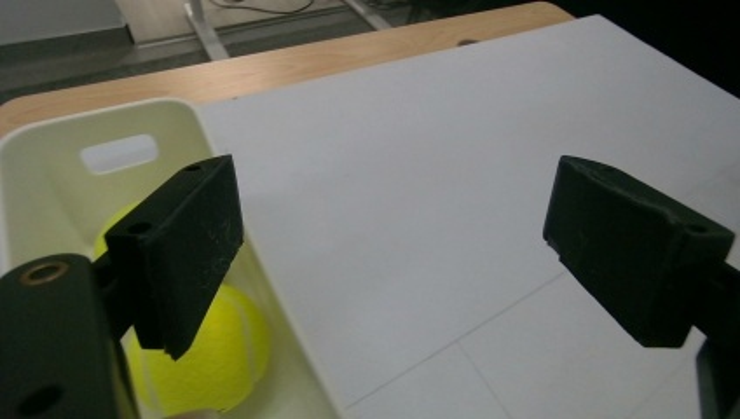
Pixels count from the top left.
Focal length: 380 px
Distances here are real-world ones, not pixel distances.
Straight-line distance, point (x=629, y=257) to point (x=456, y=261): 0.221 m.
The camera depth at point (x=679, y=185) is 0.385 m.
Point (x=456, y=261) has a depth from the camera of 0.293 m.
